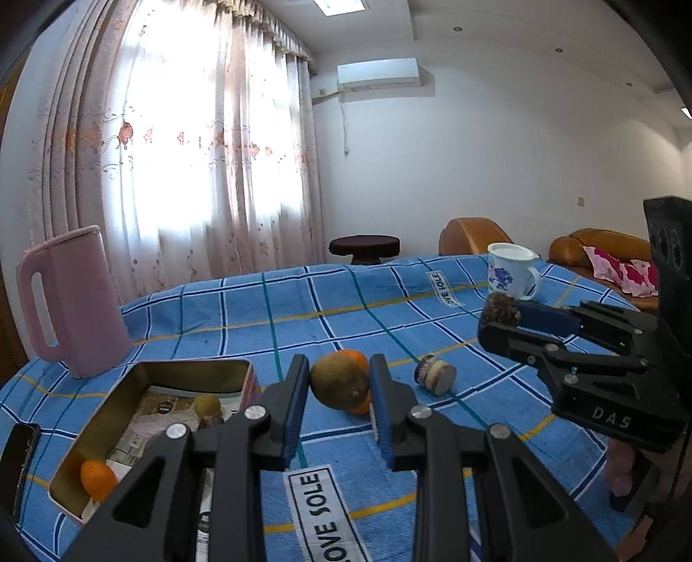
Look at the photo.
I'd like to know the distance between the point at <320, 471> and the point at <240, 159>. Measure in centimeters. 164.8
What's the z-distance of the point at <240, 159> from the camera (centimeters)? 137.3
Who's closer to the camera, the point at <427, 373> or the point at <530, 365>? point at <530, 365>
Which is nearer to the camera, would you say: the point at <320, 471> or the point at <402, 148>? point at <320, 471>
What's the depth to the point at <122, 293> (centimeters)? 77.4
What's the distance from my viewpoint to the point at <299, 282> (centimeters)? 45.0
